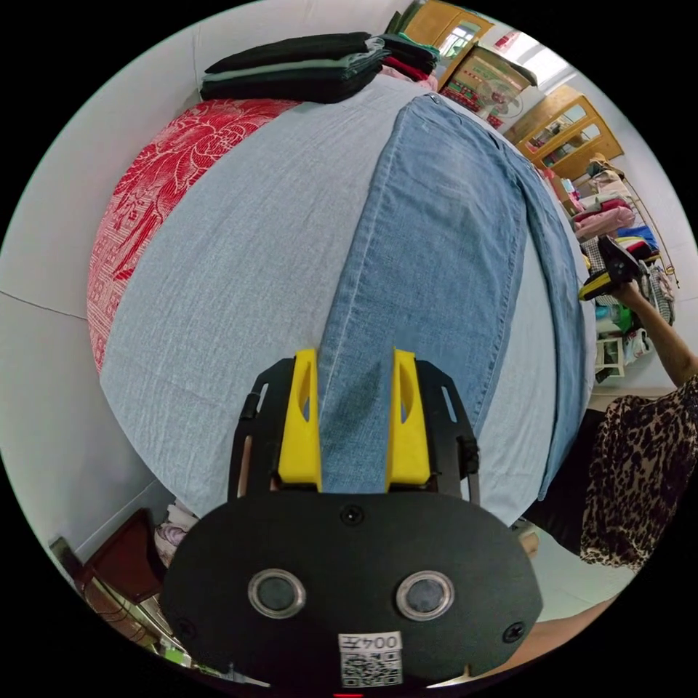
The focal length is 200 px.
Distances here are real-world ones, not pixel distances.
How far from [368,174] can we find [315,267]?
0.155m

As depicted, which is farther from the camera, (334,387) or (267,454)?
(334,387)

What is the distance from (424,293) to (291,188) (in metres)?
0.182

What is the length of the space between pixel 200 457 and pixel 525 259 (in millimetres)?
511

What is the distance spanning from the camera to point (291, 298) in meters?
0.167

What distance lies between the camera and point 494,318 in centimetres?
21.8

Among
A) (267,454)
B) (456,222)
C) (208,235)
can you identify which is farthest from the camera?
(456,222)

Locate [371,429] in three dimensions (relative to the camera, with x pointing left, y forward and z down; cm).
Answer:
(-1.8, 17.6, 6.6)

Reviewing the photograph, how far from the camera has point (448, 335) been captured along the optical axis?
0.655ft

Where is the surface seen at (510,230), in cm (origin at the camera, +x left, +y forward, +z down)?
(-26.2, 24.3, -20.6)

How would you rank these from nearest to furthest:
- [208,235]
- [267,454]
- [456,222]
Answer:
[267,454] → [208,235] → [456,222]

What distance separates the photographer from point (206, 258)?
150 mm

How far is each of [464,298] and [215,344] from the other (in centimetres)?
25.5

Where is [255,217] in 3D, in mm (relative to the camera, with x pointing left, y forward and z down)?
(95, 162, -136)

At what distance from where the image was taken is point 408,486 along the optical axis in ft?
0.195

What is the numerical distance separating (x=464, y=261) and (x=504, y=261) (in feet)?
0.311

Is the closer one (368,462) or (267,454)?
(267,454)

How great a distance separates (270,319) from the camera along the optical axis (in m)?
0.162

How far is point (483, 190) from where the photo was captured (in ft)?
0.787

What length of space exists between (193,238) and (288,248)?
0.102 m

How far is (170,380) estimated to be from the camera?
0.138 m

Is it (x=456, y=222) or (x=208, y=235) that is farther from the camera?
(x=456, y=222)

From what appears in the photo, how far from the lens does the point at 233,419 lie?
0.151 m
